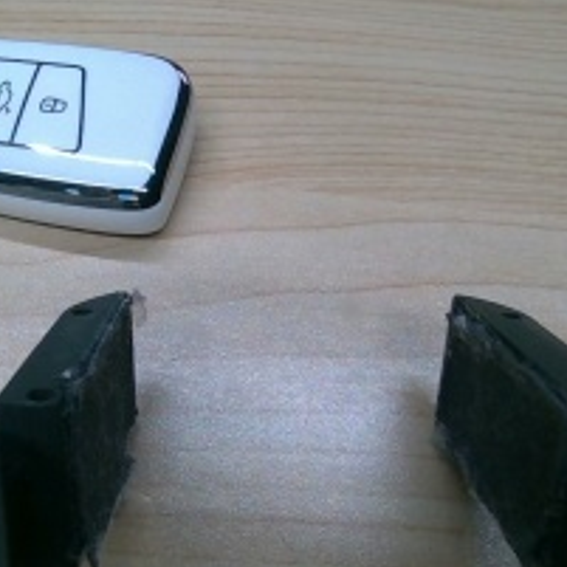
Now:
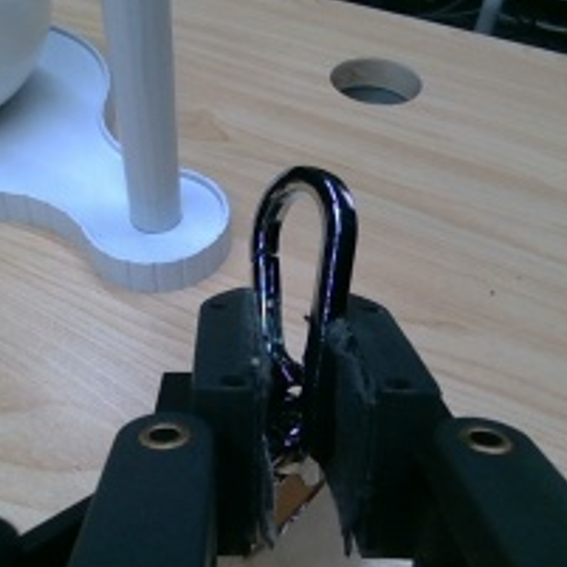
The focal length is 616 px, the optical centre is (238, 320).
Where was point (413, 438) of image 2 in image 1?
on the gripper
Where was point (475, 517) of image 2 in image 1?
on the gripper
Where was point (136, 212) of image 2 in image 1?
out of view
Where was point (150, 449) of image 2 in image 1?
on the gripper
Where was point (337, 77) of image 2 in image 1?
out of view
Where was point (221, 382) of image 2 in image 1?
on the gripper
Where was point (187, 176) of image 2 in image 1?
out of view
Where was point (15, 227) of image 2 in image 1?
out of view
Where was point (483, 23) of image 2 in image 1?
out of view
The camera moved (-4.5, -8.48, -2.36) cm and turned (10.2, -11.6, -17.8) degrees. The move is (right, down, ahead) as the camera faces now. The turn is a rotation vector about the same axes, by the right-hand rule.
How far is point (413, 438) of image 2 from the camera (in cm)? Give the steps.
In image 1: it moves with the camera, so can't triangulate
Depth ~ 7.8 cm
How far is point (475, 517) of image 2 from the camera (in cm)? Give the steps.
In image 1: it moves with the camera, so can't triangulate
Depth ~ 6.1 cm
